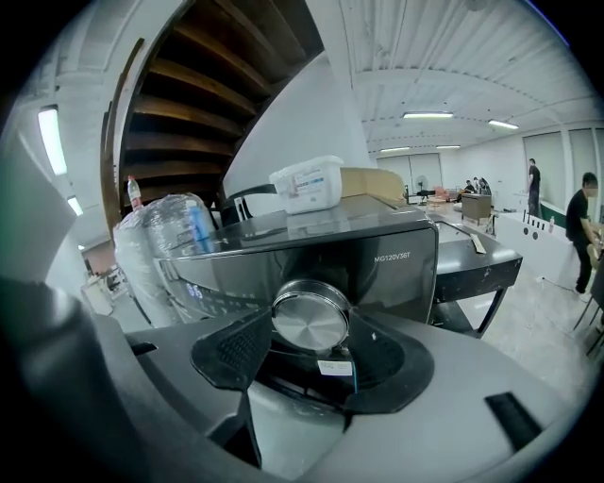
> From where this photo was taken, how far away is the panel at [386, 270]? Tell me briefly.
The depth is 0.089 metres.
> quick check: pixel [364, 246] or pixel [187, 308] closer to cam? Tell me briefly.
Going with pixel [364, 246].
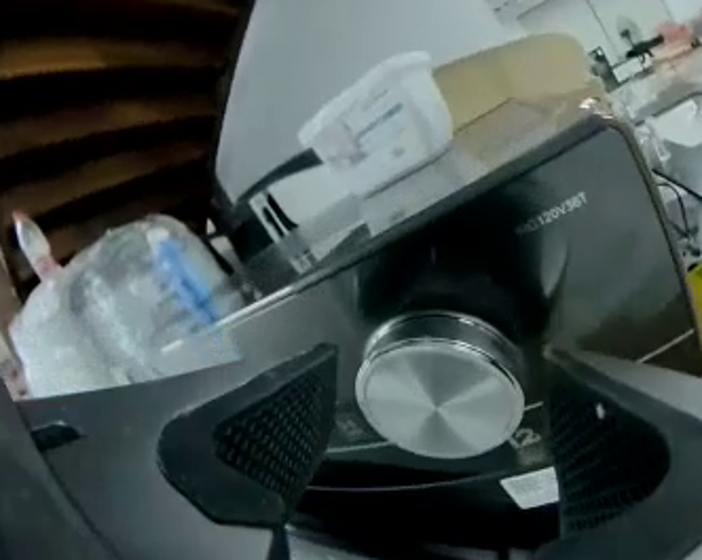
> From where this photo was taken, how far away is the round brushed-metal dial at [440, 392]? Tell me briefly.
The depth is 0.111 metres.
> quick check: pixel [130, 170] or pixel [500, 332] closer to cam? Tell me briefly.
Going with pixel [500, 332].
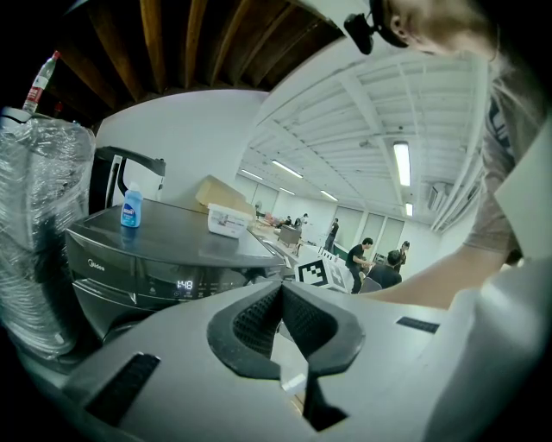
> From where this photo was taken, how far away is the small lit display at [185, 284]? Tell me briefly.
The depth is 0.224 metres.
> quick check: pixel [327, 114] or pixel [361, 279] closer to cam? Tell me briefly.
Going with pixel [327, 114].
